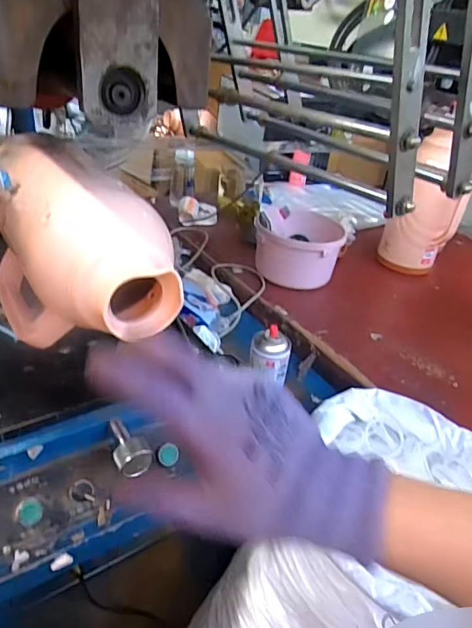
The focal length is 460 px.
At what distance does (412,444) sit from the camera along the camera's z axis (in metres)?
0.708

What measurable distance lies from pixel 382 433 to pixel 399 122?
1.615 ft

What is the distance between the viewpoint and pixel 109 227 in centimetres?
40.1

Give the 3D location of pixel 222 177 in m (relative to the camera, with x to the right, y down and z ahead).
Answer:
(-0.036, -0.370, 1.249)

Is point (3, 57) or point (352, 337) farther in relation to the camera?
point (352, 337)

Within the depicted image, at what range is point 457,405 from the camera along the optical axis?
83.3 cm

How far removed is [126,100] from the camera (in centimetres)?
34.5

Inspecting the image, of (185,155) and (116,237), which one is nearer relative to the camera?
(116,237)

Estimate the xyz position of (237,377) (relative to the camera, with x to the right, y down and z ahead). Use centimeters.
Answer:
(0.1, 3.9, 28.0)

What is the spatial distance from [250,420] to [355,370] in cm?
63.3

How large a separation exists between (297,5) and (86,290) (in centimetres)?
60.6

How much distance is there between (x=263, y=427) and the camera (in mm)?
255

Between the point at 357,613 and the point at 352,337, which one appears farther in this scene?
the point at 352,337

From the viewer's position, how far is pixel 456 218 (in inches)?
40.83

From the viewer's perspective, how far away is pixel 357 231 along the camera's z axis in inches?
51.20

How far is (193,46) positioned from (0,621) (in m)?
0.768

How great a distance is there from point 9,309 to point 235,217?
2.795 ft

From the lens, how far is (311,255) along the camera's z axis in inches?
38.86

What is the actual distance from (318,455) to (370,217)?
1179 mm

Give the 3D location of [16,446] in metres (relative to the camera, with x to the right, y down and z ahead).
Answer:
(-0.249, 0.151, 0.521)

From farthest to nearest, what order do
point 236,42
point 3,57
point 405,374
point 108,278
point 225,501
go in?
point 405,374, point 236,42, point 108,278, point 3,57, point 225,501

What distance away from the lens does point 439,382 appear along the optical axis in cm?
85.1

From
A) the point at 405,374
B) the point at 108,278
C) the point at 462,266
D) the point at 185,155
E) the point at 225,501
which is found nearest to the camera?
the point at 225,501
